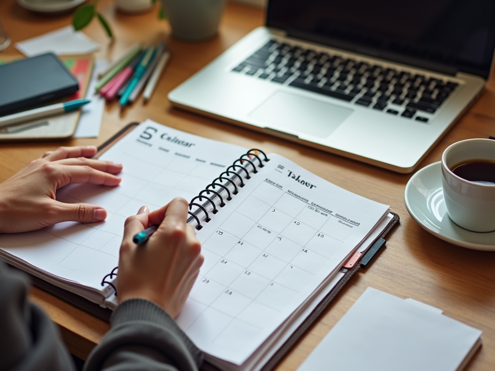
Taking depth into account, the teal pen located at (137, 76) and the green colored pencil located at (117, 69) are four centimetres apart.
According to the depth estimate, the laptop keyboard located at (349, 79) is one hundred centimetres from the camera.
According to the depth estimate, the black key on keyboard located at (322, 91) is ninety-nine centimetres from the camera.
